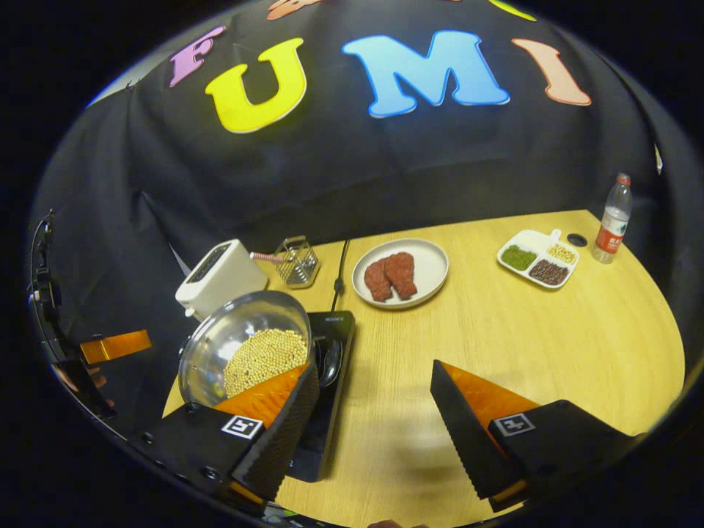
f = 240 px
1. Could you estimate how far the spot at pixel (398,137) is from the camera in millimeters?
480 millimeters
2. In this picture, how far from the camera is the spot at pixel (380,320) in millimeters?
424 millimeters
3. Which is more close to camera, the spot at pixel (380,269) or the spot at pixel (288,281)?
the spot at pixel (380,269)
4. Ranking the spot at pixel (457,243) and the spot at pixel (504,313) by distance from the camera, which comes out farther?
the spot at pixel (457,243)
